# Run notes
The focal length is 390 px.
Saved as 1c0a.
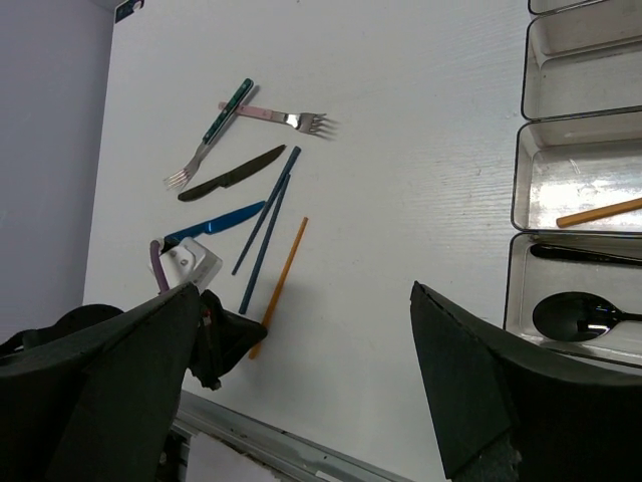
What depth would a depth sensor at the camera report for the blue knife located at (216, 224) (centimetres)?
55.2
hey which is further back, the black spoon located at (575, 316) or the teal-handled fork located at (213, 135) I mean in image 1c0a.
teal-handled fork
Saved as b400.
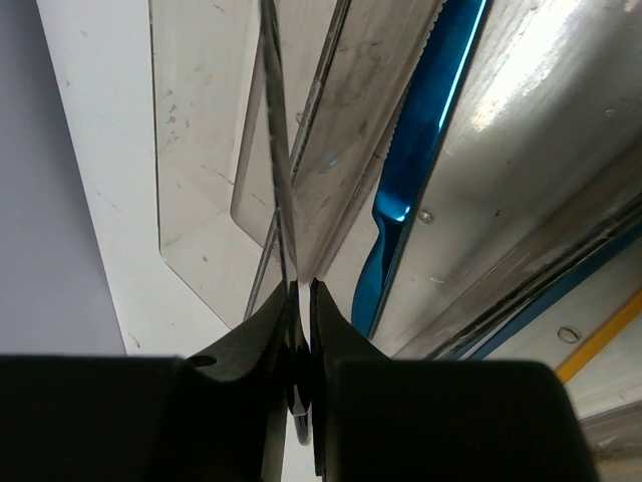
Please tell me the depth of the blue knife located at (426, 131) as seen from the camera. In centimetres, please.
15.7
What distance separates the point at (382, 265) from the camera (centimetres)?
21.0
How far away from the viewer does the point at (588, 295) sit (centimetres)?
15.0
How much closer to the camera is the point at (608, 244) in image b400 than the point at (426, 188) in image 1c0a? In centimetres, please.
24.1
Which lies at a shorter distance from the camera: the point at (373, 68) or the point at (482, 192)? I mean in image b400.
point at (373, 68)
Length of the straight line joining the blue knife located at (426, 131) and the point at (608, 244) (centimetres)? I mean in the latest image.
7.7
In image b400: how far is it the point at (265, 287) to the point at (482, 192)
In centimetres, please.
10.6
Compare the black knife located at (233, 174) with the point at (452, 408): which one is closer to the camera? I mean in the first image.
point at (452, 408)
